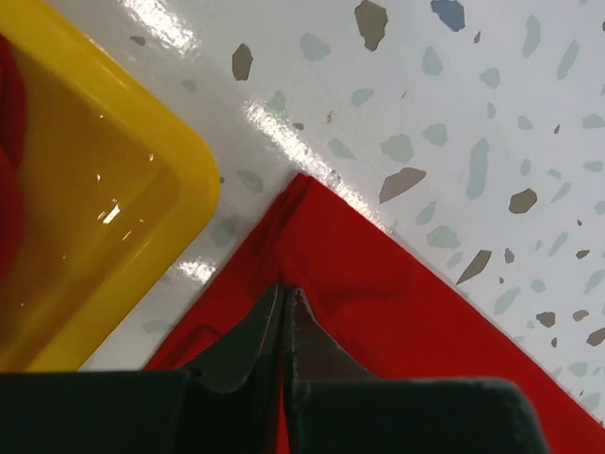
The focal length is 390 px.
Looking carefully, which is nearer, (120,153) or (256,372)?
(256,372)

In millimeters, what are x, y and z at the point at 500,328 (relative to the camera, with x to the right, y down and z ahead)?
(126, 64, 247)

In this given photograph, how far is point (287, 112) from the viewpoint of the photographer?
0.171 meters

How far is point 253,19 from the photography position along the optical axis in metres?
0.156

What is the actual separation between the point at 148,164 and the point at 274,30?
75 mm

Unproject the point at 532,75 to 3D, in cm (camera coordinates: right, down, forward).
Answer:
(11.7, -7.7, 19.7)

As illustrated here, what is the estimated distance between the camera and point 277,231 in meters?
0.182

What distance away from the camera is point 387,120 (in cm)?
18.4

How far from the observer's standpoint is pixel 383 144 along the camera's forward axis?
0.614 feet

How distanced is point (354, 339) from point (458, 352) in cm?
7.2

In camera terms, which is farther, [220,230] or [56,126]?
[220,230]

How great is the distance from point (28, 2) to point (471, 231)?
20.8 cm

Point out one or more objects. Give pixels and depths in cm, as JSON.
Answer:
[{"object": "bin", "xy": [109, 211], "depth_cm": 16.2}, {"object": "counter", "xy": [310, 96], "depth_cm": 17.1}]

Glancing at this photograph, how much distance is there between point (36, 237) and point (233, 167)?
0.276 feet

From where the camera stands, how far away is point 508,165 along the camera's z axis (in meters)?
0.210

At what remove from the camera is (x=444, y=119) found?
0.628 ft

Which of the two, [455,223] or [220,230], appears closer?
[220,230]

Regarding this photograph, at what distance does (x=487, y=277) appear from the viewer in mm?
231
